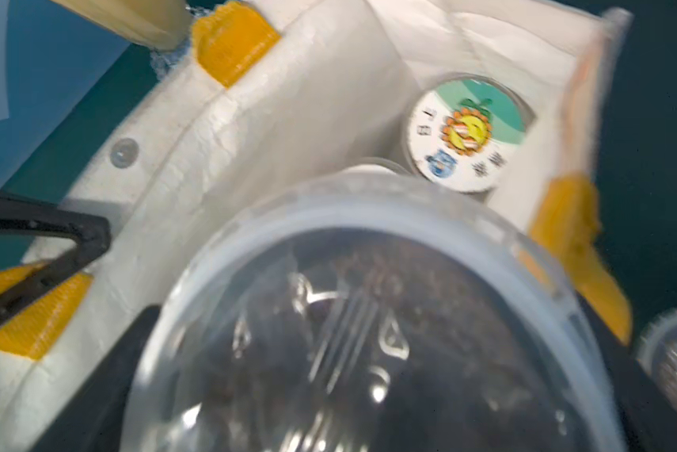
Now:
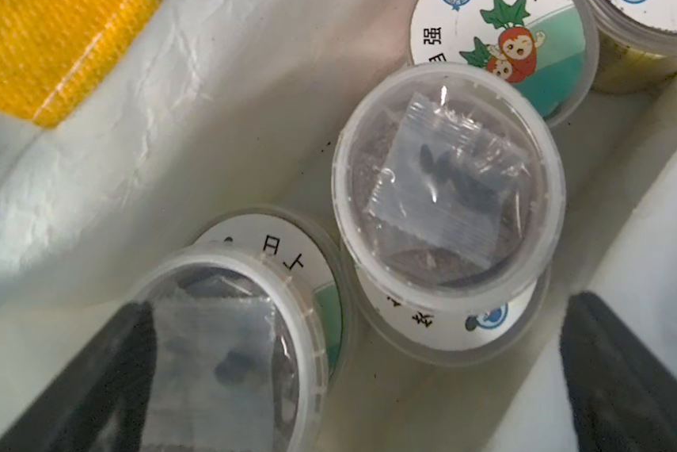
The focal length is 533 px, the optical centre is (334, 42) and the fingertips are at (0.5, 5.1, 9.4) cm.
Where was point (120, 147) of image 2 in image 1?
[83, 363]
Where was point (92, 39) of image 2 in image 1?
[56, 306]
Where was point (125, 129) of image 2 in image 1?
[85, 351]
